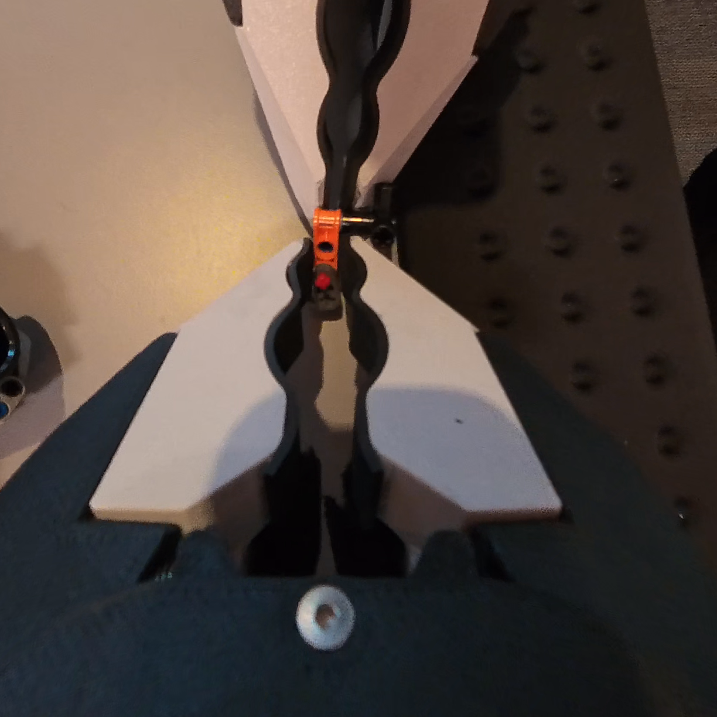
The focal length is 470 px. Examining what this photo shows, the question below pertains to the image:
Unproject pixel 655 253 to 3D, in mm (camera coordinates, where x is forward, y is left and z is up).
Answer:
(158, -97, 36)

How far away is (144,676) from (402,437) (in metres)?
0.043

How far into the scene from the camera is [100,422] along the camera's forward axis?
0.248 ft

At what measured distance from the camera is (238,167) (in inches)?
6.26

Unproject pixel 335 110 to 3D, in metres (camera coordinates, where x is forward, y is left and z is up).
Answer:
(0.163, 0.009, 0.093)

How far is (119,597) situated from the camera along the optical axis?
5.4 centimetres

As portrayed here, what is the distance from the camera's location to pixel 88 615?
5.2 cm

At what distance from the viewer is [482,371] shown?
3.47 inches

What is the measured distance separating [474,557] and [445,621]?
0.012 meters

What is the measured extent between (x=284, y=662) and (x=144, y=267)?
138 millimetres

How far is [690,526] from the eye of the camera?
15.9 centimetres

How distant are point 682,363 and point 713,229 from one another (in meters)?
0.132

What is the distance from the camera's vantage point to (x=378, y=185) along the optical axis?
0.133 metres

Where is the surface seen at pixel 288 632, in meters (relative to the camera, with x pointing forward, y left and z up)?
(0.053, 0.008, -0.027)

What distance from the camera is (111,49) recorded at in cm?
15.2

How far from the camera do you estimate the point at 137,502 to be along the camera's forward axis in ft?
0.217
